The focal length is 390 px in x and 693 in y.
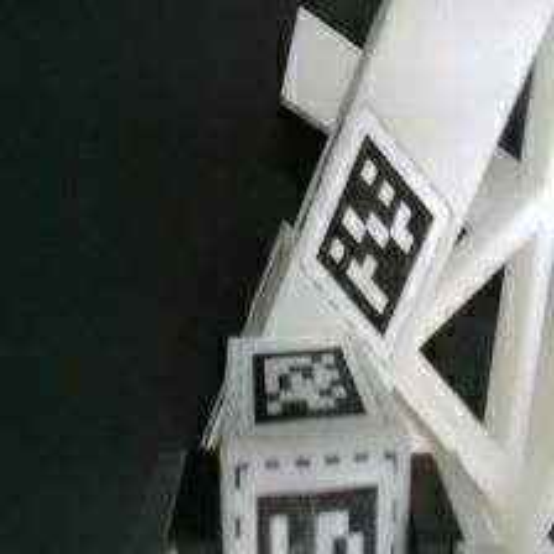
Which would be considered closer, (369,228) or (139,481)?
(369,228)

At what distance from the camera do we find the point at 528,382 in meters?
0.140

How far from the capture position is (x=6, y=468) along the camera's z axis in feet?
0.679

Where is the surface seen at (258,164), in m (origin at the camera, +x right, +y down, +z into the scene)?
(-0.011, -0.029, 0.188)

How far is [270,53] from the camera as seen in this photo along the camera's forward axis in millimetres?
183

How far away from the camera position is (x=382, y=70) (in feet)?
0.363

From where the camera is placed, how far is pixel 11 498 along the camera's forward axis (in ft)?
0.684

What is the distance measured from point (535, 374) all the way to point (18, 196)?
23.0 centimetres

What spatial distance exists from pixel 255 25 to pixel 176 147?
50mm

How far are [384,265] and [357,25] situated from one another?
95 mm

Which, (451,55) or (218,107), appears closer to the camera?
(451,55)

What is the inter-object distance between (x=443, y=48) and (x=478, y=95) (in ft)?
0.040

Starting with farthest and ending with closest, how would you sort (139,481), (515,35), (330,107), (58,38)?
(139,481)
(58,38)
(330,107)
(515,35)

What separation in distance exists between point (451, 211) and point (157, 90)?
0.137 meters

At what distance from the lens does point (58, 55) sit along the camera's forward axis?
7.30 inches

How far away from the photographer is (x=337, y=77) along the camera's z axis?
152 mm

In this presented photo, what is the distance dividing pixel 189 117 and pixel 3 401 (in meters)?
0.129

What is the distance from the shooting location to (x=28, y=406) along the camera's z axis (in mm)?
203

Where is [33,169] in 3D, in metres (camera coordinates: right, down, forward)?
(-0.121, -0.028, 0.191)

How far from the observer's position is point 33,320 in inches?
7.81

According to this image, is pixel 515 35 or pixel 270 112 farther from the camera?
pixel 270 112

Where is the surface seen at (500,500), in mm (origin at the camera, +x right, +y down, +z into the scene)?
(79, 46, 141)

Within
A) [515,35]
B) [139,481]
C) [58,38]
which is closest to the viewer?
[515,35]
